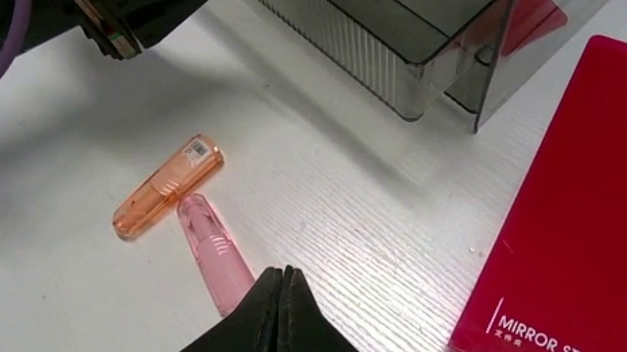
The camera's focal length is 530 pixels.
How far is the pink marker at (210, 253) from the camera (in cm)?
32.8
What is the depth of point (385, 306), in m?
0.305
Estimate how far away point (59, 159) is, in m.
0.378
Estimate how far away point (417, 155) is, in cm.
34.0
